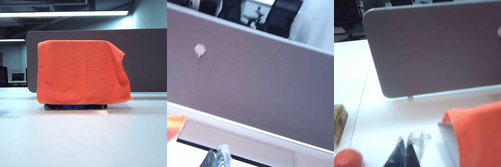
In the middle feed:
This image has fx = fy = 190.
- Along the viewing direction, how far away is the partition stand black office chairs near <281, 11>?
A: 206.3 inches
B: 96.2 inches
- B
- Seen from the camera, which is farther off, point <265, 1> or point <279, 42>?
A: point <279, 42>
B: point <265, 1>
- B
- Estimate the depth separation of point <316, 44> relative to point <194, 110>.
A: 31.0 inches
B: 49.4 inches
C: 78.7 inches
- C
